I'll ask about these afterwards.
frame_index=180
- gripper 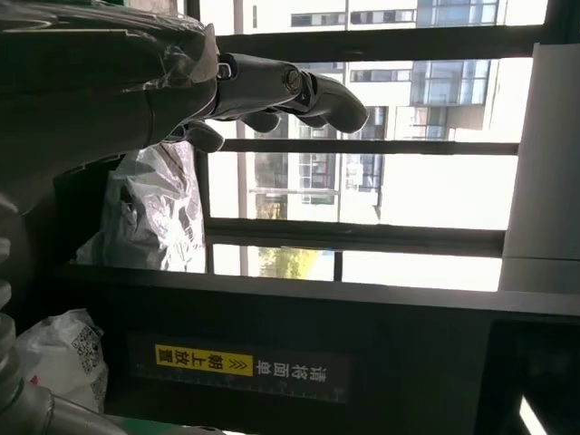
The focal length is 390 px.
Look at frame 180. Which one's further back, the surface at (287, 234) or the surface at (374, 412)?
surface at (287, 234)
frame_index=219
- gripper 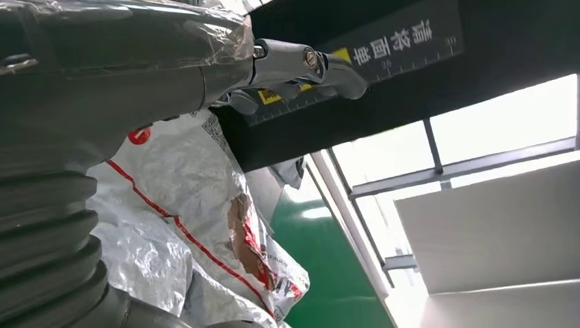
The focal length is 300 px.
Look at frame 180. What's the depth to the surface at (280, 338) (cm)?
31.0
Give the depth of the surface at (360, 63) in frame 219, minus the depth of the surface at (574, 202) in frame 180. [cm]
-167.3
